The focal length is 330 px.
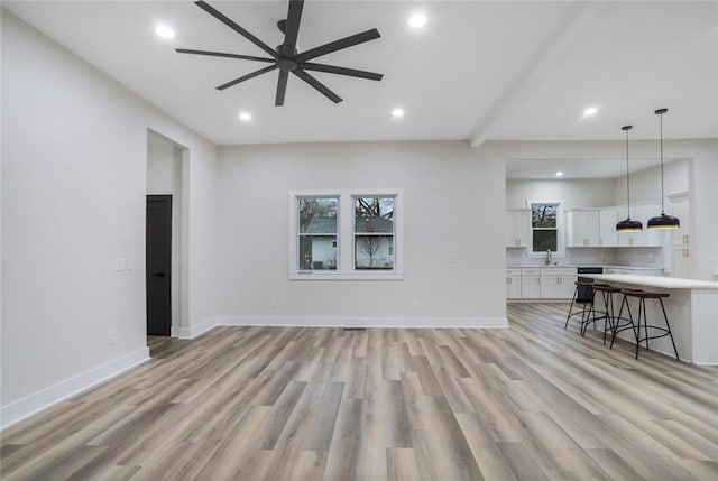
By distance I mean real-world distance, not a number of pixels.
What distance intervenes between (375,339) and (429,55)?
11.6ft

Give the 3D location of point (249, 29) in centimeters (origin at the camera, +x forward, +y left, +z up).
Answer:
(270, 90, 173)

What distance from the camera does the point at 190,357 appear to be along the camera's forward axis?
3902mm

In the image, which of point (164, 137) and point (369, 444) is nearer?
point (369, 444)

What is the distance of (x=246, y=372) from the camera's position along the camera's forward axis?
11.1 feet

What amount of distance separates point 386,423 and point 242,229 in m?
4.14

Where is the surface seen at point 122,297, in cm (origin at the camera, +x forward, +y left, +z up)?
(350, 252, -61)

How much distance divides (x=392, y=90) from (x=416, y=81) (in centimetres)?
31

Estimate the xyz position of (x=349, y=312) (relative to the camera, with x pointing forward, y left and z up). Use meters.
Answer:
(5.45, 0.16, -1.19)

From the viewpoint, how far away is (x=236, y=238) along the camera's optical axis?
5562 mm

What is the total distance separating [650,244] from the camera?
710 centimetres

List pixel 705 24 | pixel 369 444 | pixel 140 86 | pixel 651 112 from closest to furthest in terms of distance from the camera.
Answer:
1. pixel 369 444
2. pixel 705 24
3. pixel 140 86
4. pixel 651 112

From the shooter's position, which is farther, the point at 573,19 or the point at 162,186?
the point at 162,186

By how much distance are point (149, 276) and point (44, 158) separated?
271 centimetres

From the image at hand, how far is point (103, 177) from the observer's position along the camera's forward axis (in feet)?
10.8

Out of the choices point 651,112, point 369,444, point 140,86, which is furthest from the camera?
point 651,112

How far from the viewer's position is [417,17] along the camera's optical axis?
252cm

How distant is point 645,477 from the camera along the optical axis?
1.82 meters

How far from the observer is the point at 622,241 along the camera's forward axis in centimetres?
762

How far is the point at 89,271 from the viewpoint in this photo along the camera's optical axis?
310 centimetres

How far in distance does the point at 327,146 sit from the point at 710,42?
177 inches

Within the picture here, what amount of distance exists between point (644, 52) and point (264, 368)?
15.6 ft

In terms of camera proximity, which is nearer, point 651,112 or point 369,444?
point 369,444
